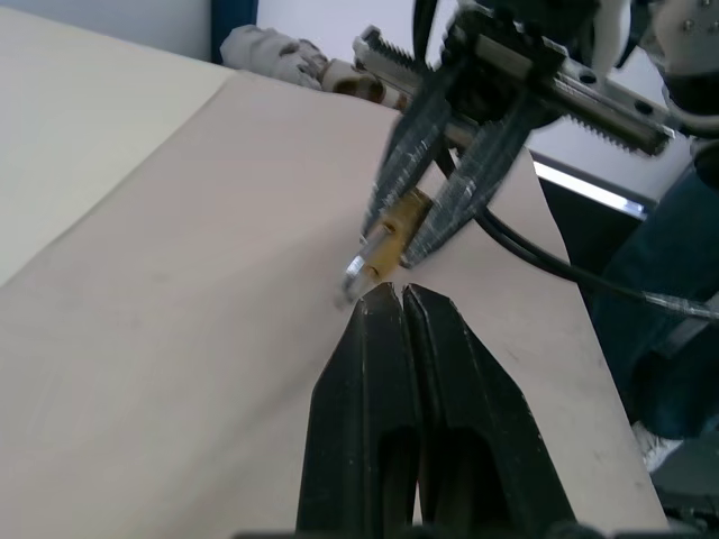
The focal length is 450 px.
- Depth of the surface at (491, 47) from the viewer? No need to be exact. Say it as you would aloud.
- fifteen centimetres
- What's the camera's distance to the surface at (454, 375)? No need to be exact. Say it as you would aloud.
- seven centimetres
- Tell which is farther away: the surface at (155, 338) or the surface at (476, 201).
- the surface at (155, 338)
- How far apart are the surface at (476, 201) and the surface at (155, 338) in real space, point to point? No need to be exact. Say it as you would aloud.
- eighteen centimetres
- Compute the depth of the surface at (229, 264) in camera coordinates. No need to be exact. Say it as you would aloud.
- twenty-eight centimetres
